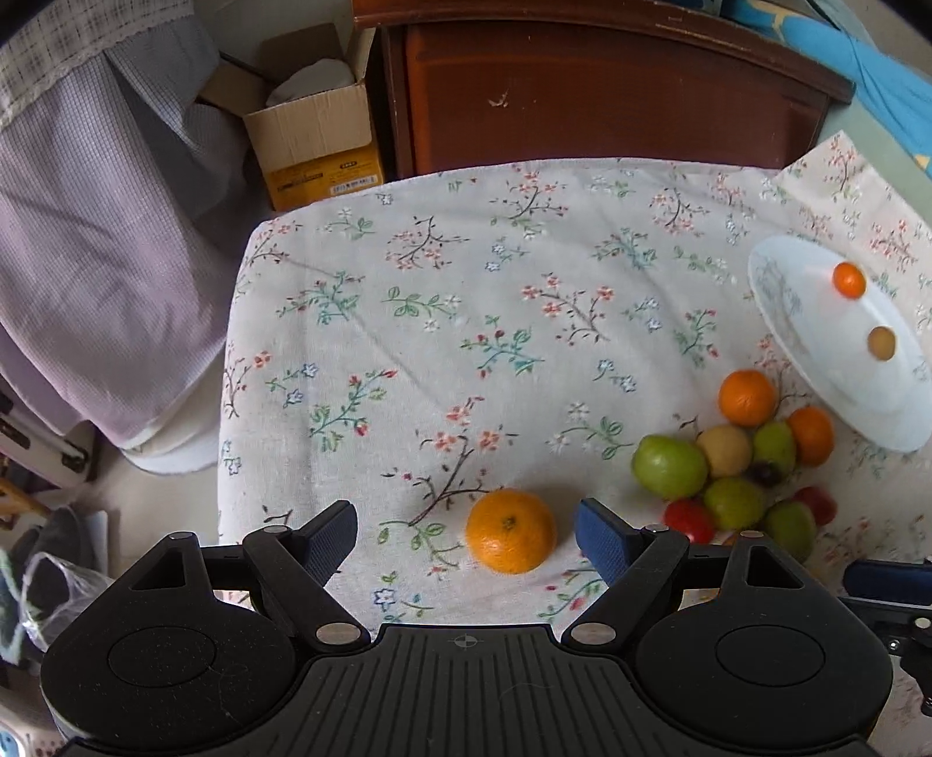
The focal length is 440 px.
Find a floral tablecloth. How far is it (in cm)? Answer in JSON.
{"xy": [466, 325], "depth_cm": 23.8}
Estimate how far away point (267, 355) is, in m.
0.226
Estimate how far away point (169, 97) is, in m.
0.239
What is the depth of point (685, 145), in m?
0.314
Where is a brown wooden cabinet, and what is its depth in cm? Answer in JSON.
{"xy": [582, 87], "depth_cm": 25.8}
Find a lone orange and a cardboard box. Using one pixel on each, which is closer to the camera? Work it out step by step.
Lone orange: pixel (509, 538), depth ≈ 15.2 cm
Cardboard box: pixel (314, 134), depth ≈ 35.2 cm
Depths: 15.2 < 35.2
Closer to the camera: lone orange
